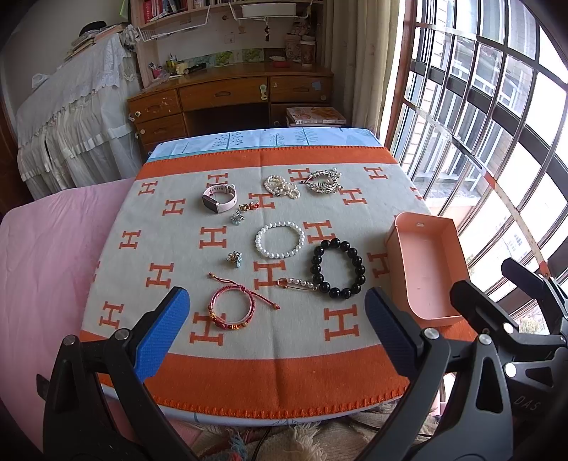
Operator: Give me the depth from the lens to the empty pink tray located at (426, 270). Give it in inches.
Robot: Close to 11.5 in.
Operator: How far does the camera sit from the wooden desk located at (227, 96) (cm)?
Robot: Its depth is about 102.9 cm.
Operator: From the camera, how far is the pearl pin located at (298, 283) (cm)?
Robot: Approximately 29.4 cm.
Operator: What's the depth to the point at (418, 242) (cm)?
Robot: Roughly 32.5 cm from the viewpoint.
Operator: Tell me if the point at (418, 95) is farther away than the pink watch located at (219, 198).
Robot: Yes.
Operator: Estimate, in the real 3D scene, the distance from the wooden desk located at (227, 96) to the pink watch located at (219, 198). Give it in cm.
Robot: Straight line: 90.6 cm.
